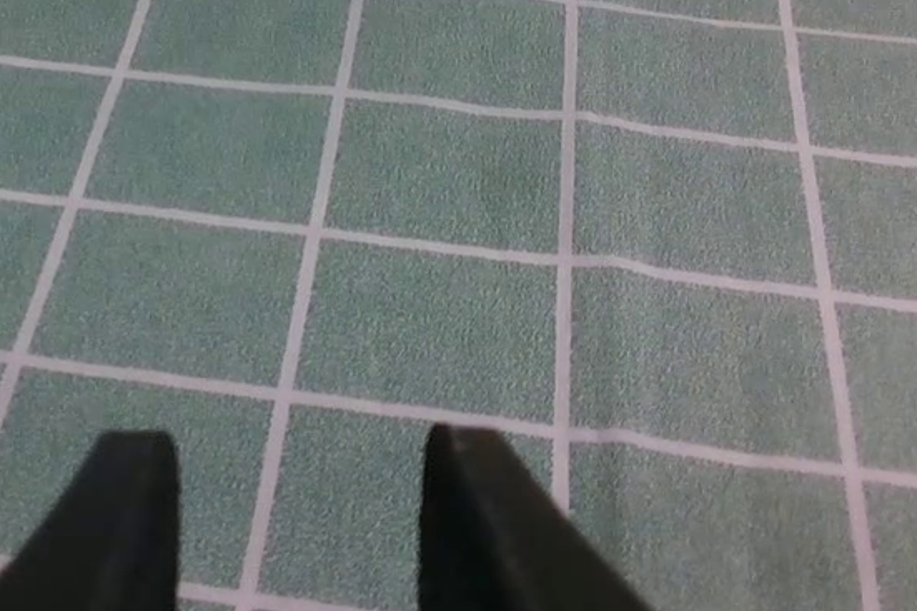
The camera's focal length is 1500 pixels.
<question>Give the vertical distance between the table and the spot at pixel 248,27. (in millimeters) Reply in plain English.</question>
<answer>It's 0 millimetres up.</answer>
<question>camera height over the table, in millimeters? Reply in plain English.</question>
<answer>It's 226 millimetres up.</answer>
